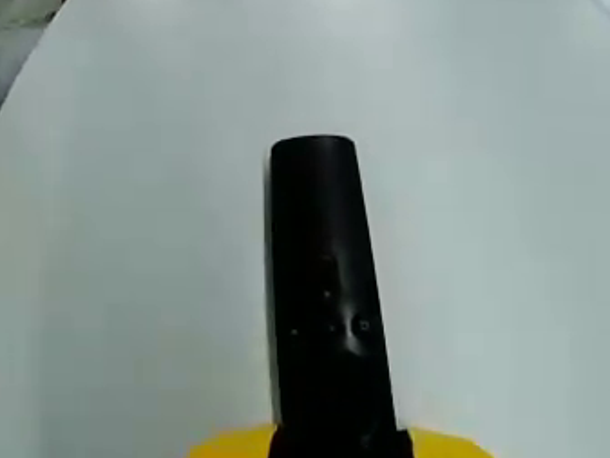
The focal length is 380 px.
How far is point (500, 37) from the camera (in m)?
0.226
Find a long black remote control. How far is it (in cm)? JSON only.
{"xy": [337, 408], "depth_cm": 10.9}
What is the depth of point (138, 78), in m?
0.205
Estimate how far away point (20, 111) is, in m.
0.201
